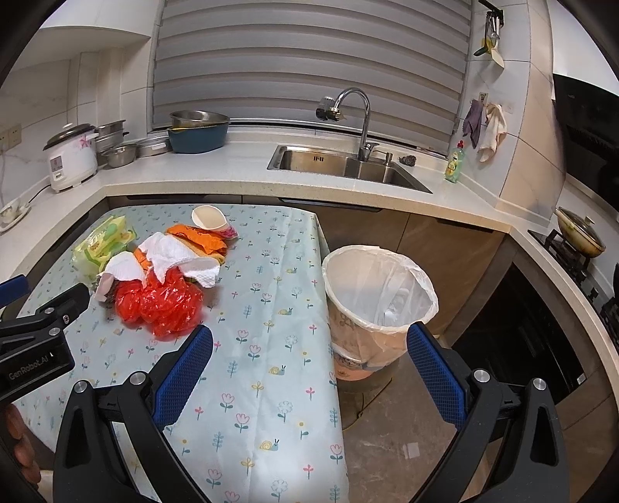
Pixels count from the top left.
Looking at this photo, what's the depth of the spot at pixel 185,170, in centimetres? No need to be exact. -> about 65 centimetres
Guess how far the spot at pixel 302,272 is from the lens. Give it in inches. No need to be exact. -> about 17 inches
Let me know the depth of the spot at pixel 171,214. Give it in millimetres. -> about 563 millimetres
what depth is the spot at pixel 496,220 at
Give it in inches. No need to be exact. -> about 28 inches
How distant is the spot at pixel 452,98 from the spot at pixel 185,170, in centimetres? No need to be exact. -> about 137 centimetres
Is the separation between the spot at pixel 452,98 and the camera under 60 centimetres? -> no
